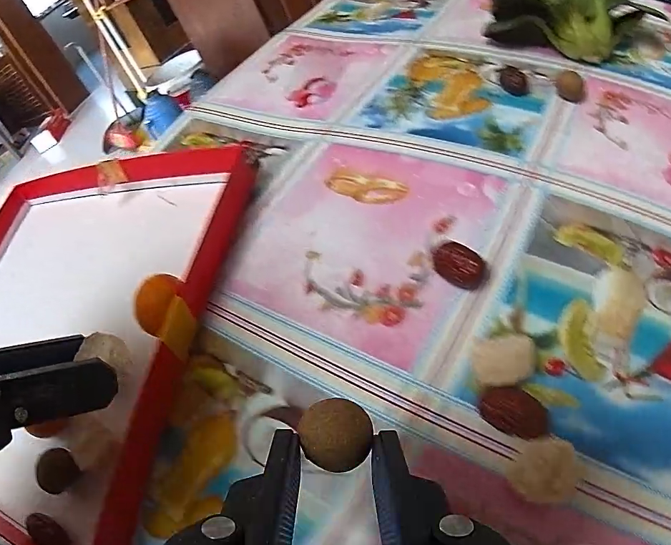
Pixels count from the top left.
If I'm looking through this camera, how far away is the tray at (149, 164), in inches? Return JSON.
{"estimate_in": 11.6}
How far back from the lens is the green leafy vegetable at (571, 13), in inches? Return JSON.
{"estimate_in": 10.2}
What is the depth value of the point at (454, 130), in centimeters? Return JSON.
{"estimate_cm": 27.1}
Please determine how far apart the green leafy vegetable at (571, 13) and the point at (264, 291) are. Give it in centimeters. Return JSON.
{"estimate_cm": 30.3}
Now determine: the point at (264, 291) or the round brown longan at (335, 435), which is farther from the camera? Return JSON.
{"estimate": "point at (264, 291)"}
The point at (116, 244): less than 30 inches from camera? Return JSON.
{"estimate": true}
